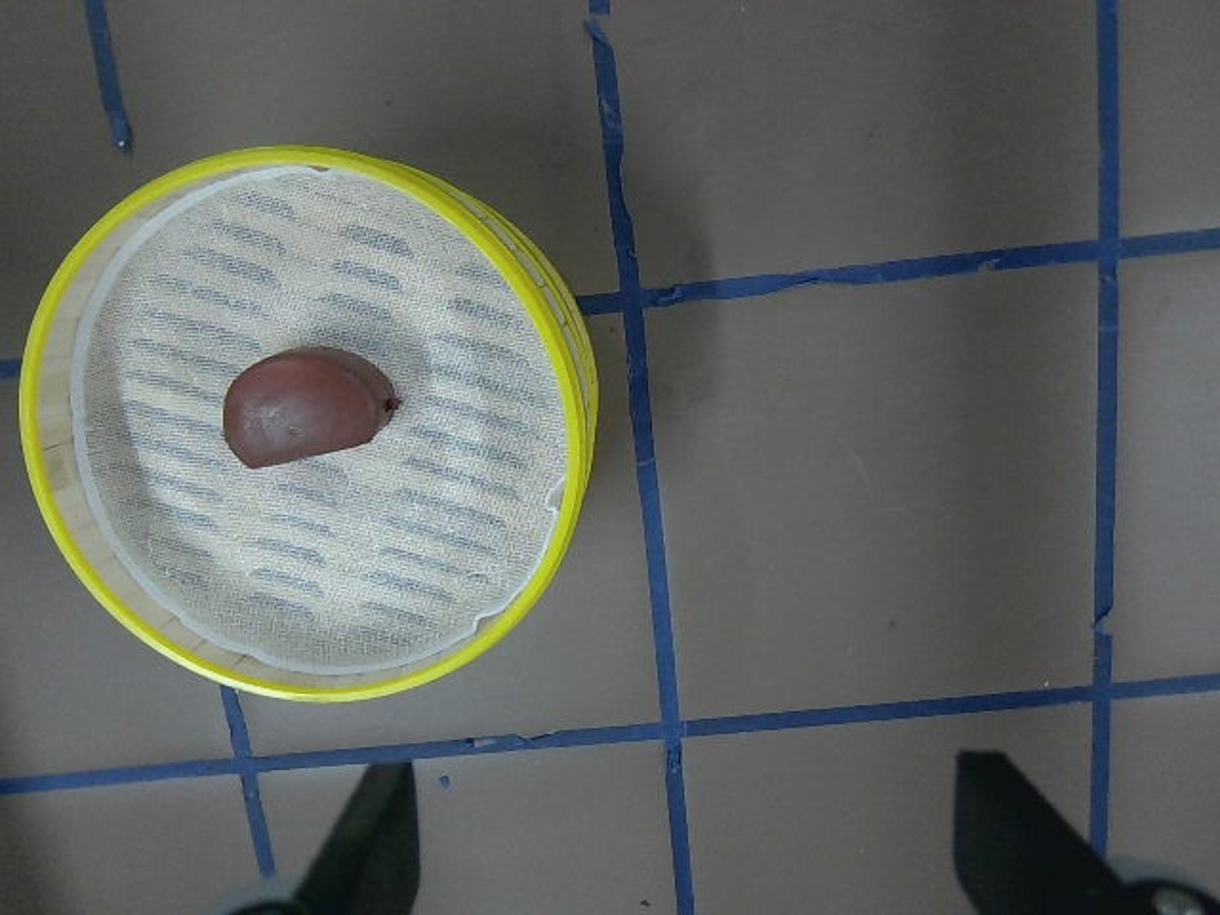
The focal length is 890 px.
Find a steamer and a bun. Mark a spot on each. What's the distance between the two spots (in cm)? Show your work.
Steamer: pixel (570, 380), depth ≈ 33.6 cm
Bun: pixel (305, 408), depth ≈ 35.1 cm
Gap across the image ≈ 10.6 cm
Depth gap = 35.1 − 33.6 = 1.5 cm
Distance = √(gap across the image² + depth gap²) = √(10.6² + 1.5²) = 10.7 cm
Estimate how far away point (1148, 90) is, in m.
0.421
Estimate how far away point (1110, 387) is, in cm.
45.1
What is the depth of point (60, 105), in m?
0.435
